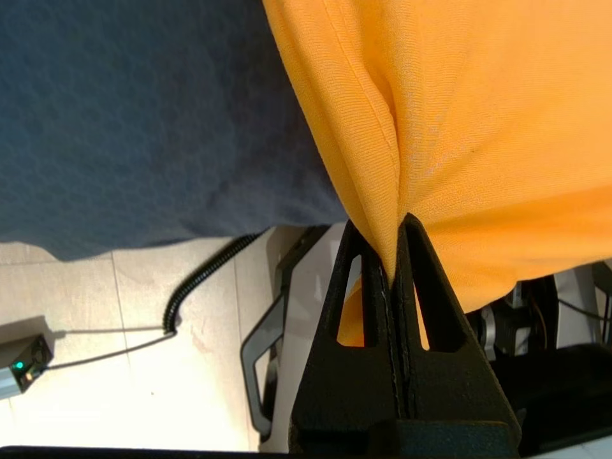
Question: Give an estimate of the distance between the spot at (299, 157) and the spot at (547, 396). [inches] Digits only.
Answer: 12.3

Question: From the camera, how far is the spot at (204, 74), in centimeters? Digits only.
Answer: 15.0

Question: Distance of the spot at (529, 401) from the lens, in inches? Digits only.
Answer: 13.0

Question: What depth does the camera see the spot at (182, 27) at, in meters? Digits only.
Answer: 0.141

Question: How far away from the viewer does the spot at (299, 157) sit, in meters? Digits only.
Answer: 0.175

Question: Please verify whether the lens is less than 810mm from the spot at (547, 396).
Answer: Yes.

